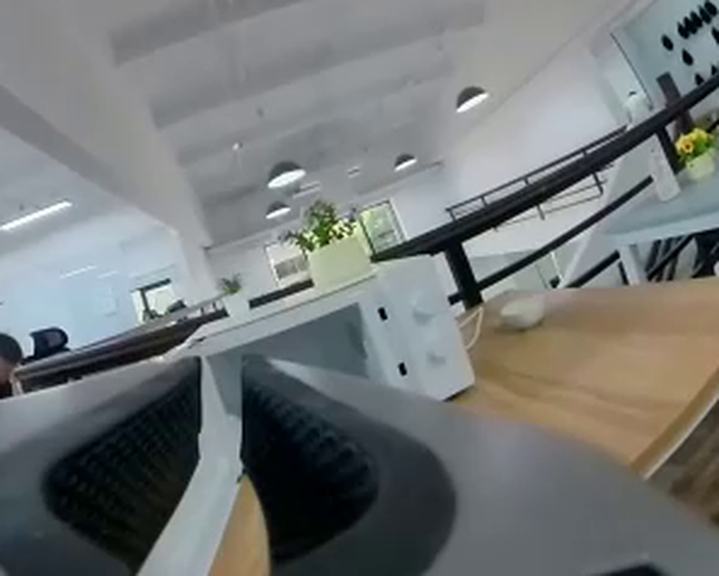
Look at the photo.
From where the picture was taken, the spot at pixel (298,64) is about 385.2 cm away.
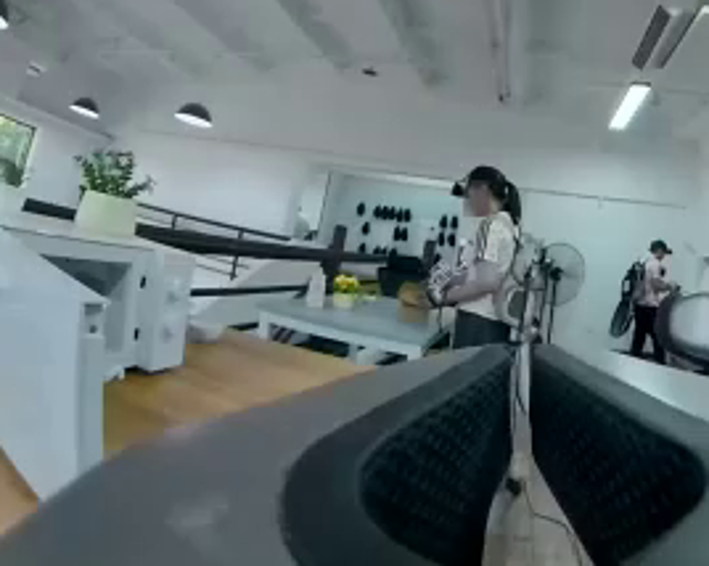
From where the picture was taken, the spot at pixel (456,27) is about 359.7 cm away.
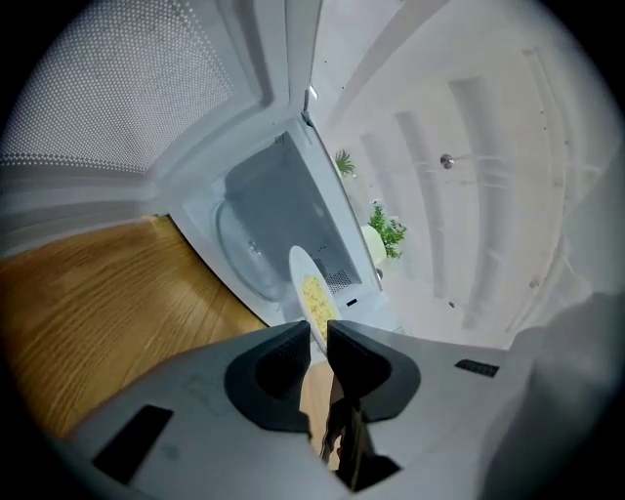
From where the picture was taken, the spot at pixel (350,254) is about 24.2 cm away.
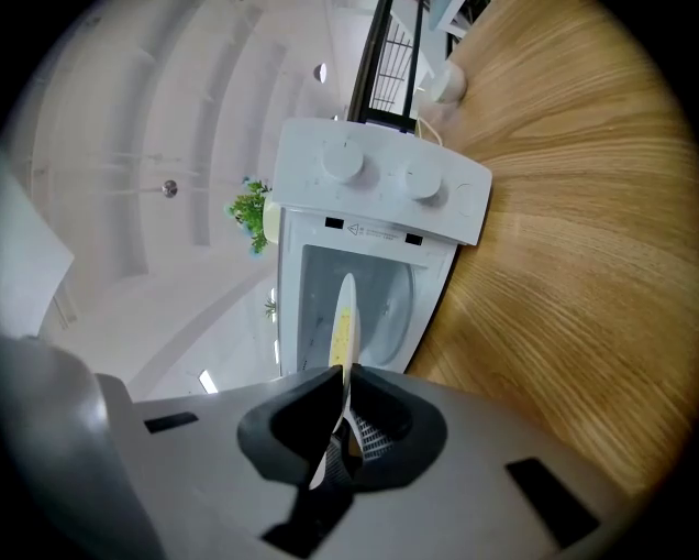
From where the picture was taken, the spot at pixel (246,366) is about 369.5 cm away.
